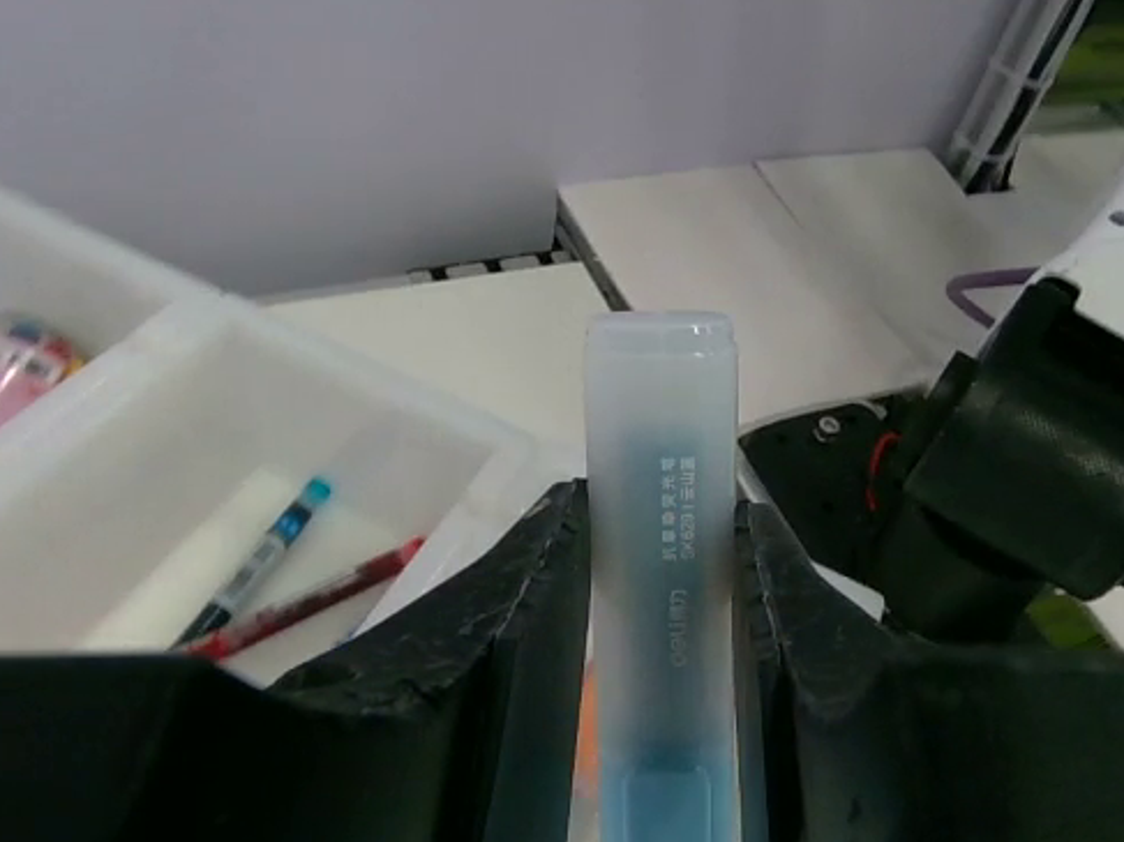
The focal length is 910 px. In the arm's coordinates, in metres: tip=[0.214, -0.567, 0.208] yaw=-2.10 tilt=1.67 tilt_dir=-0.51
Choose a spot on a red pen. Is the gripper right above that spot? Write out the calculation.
Red pen: pixel (234, 630)
Where the gripper would land: (662, 520)
Error right in the image ≈ -0.117 m
Error up in the image ≈ 0.061 m (measured parallel to the ground, though from here the point appears below the landing spot)
Image right, in the arm's axes = (cos(yaw), sin(yaw)) = (cos(-2.10), sin(-2.10)) = (-0.505, -0.863)
Image up, in the arm's axes = (-sin(yaw), cos(yaw)) = (0.863, -0.505)
Move = error right × image right + error up × image up = -0.117 × (-0.505, -0.863) + 0.061 × (0.863, -0.505) = (0.112, 0.070) m
Target = tip + move = (0.214, -0.567) + (0.112, 0.070) = (0.326, -0.497) m
Length of the move = √(0.112² + 0.070²) = 0.132 m
Lined up (within 0.02 m)? 0.132 ≥ 0.02, so no
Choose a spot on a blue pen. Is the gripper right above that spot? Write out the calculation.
Blue pen: pixel (280, 536)
Where the gripper would land: (662, 520)
Error right in the image ≈ -0.116 m
Error up in the image ≈ 0.103 m
Image right, in the arm's axes = (cos(yaw), sin(yaw)) = (cos(-2.10), sin(-2.10)) = (-0.505, -0.863)
Image up, in the arm's axes = (-sin(yaw), cos(yaw)) = (0.863, -0.505)
Move = error right × image right + error up × image up = -0.116 × (-0.505, -0.863) + 0.103 × (0.863, -0.505) = (0.147, 0.048) m
Target = tip + move = (0.214, -0.567) + (0.147, 0.048) = (0.361, -0.519) m
Length of the move = √(0.147² + 0.048²) = 0.155 m
Lined up (within 0.02 m)? 0.155 ≥ 0.02, so no
